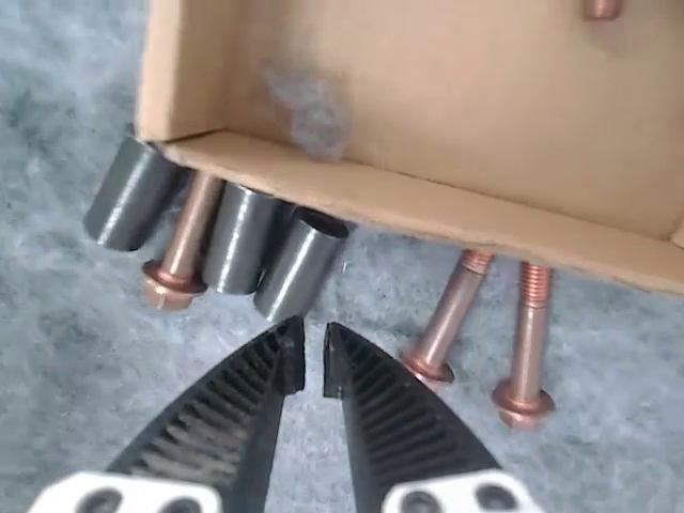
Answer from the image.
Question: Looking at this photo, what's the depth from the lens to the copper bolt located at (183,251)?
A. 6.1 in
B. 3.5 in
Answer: A

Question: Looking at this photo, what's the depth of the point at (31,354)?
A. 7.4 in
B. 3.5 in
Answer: A

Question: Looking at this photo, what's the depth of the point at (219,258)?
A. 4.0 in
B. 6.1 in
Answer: B

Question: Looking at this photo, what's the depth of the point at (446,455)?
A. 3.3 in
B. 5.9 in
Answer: A

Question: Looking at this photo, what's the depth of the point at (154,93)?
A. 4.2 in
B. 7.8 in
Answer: A

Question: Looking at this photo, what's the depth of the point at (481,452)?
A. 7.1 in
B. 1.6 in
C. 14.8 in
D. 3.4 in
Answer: D

